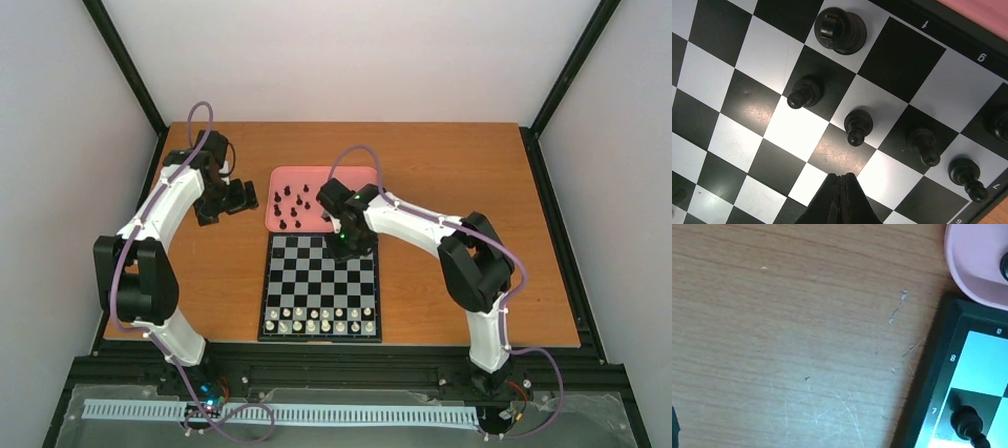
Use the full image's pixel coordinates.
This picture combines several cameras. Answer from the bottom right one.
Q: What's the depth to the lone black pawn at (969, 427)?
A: 21.8 cm
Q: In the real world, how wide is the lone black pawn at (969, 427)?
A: 1.4 cm
